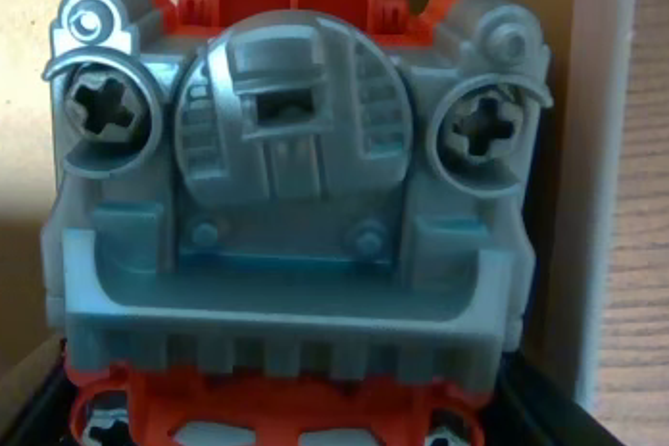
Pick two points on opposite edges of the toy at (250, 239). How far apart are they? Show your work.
Real size ≈ 5.3 cm
Opposite edges: (43, 237), (527, 243)
Size in pixels = √((527 − 43)² + (243 − 237)²) = 484 px
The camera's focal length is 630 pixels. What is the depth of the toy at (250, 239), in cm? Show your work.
Depth = focal length × real size / size in pixels = 630 × 5.3 / 484 = 6.9 cm
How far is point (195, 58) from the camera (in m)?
0.068
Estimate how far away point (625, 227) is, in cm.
17.8
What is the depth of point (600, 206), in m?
0.081
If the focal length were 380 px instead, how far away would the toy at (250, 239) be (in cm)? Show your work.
Depth = focal length × real size / size in pixels = 380 × 5.3 / 484 = 4.2 cm
